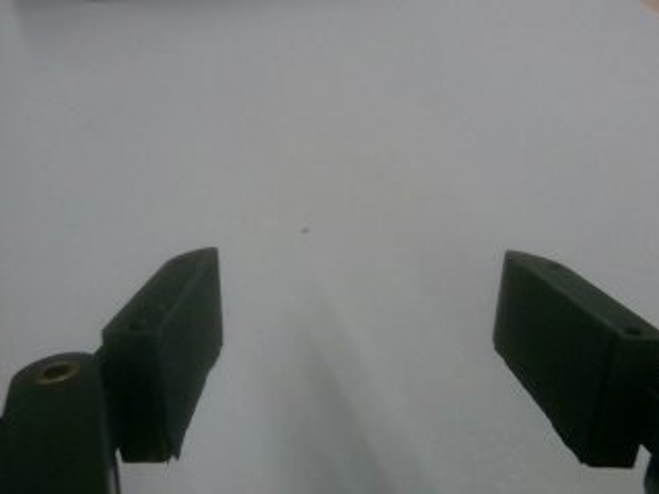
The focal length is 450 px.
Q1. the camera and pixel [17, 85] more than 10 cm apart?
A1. Yes

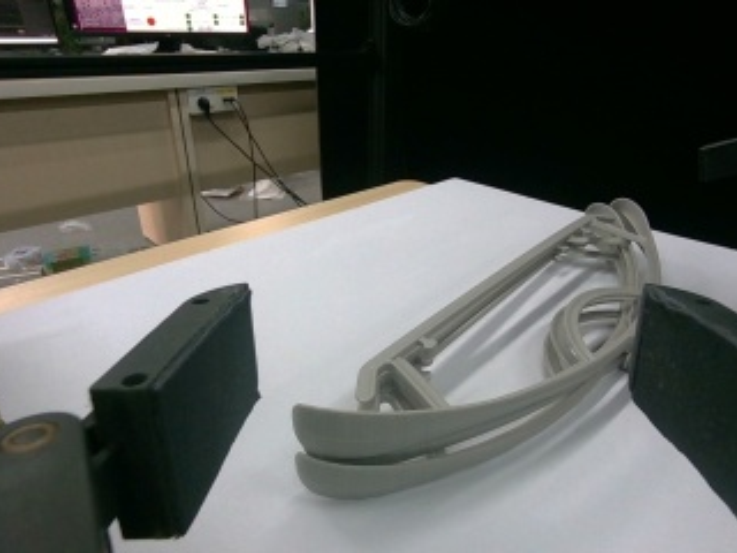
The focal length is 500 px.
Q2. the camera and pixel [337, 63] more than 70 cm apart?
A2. Yes

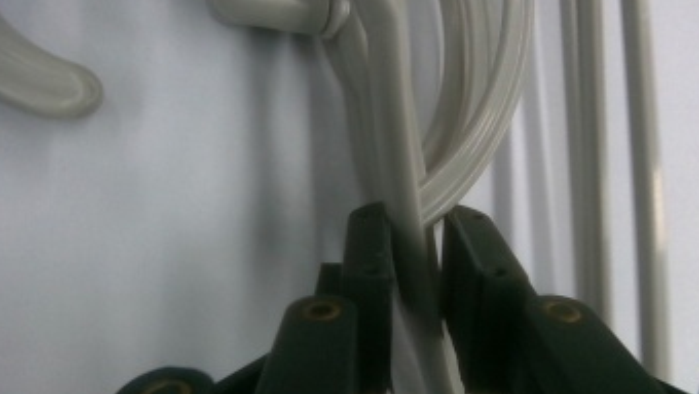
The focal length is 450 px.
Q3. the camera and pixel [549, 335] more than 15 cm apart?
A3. No

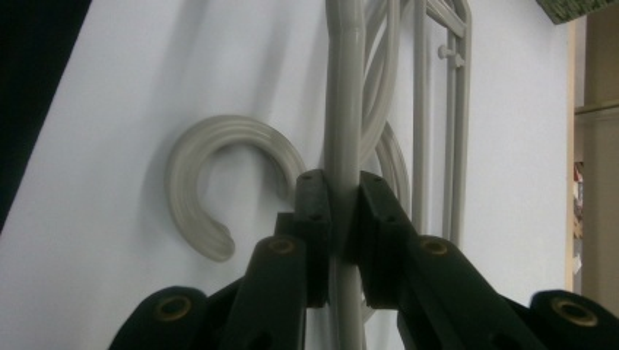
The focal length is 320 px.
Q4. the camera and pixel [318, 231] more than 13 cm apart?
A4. No

